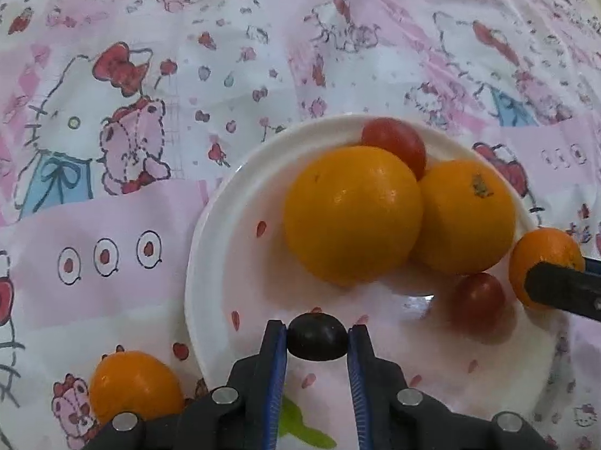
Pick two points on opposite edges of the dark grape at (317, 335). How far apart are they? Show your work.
Real span ≈ 1.8 cm
Opposite edges: (317, 312), (317, 361)
Span in the image = 361 − 312 = 49 px
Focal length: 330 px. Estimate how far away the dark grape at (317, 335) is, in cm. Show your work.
Depth = focal length × real span ÷ span in the image = 330 × 1.8 ÷ 49 = 12.1 cm
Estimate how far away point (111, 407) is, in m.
0.103
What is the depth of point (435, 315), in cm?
17.1
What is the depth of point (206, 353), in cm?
12.3
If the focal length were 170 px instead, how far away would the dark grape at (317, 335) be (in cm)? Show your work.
Depth = focal length × real span ÷ span in the image = 170 × 1.8 ÷ 49 = 6.2 cm
